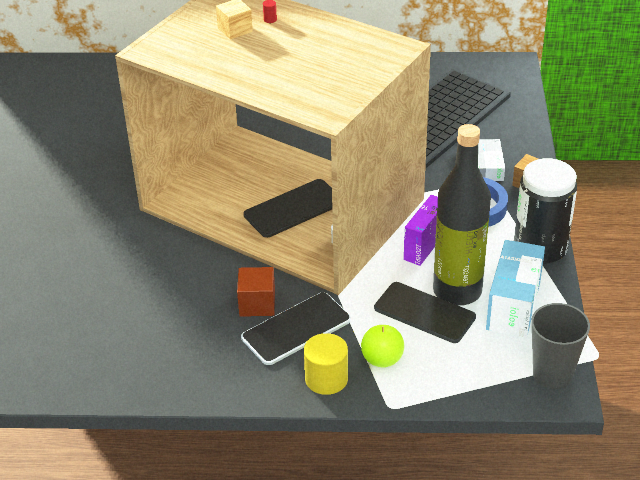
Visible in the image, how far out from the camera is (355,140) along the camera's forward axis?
1.722 metres

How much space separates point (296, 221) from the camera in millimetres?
1973

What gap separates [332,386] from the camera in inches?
67.15

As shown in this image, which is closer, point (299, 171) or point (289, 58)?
point (289, 58)

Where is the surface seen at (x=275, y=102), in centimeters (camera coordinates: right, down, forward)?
(-6.3, -19.5, 172.6)

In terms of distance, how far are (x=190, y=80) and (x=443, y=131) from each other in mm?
557

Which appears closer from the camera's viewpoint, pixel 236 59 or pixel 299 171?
pixel 236 59

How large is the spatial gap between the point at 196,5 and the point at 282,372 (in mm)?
609

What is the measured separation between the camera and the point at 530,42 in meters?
2.345

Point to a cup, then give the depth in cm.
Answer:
(557,356), 165.7 cm

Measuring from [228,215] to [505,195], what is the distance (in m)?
0.457

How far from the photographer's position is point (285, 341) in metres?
1.784

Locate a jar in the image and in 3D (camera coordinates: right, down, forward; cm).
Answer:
(546, 206), at (34.0, -5.0, 182.4)

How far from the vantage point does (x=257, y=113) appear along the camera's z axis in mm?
2228

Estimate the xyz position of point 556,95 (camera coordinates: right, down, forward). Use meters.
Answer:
(0.671, -0.410, 3.445)

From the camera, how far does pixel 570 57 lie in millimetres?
3359

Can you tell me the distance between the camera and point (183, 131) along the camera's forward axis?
2.044 meters

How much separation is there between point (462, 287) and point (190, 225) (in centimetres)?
46.6

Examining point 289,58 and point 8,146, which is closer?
point 289,58
